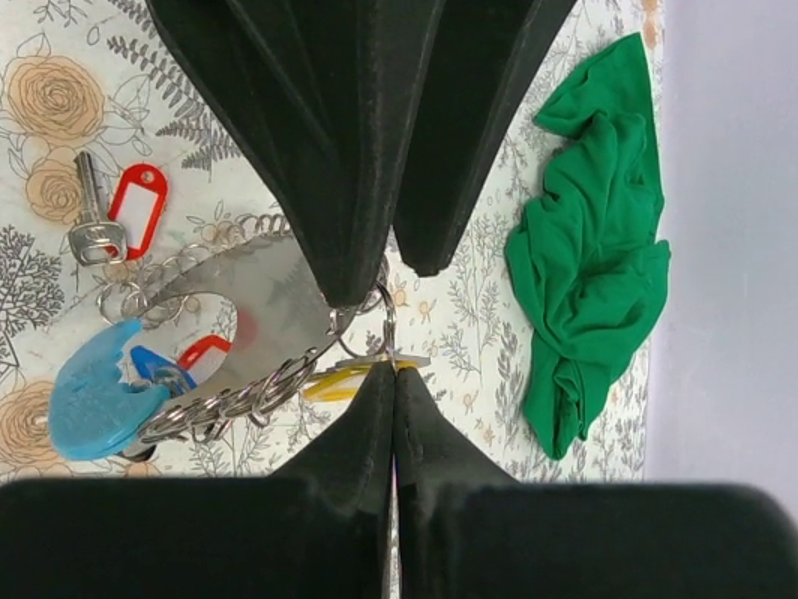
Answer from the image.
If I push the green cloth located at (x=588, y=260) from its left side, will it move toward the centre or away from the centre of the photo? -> away from the centre
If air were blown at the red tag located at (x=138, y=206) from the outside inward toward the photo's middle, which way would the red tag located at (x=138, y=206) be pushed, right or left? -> right
